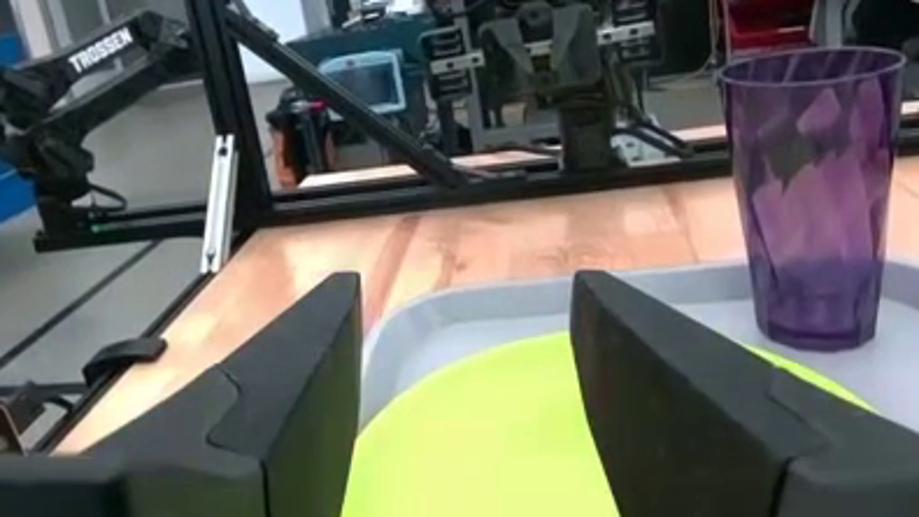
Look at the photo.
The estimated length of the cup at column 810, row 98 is 171 millimeters.
